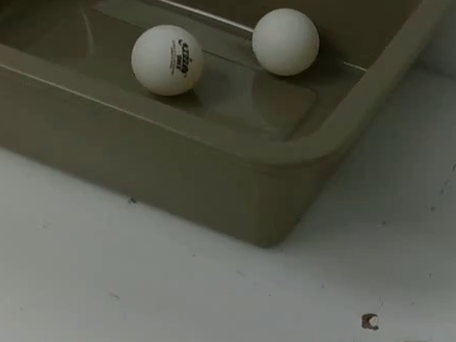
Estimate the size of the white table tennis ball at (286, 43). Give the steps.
Physical size ≈ 3.9 cm
Endpoints: (286, 8), (286, 75)
Size in the image = 75 - 8 = 67 px
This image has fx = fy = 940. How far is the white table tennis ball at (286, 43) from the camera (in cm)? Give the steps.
Depth = focal length * physical size / size in the image = 940 * 3.9 / 67 = 54.7 cm
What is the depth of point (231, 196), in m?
0.438
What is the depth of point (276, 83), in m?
0.572
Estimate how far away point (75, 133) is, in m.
0.453
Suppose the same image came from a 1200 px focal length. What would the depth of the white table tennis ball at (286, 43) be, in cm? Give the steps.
Depth = focal length * physical size / size in the image = 1200 * 3.9 / 67 = 69.9 cm
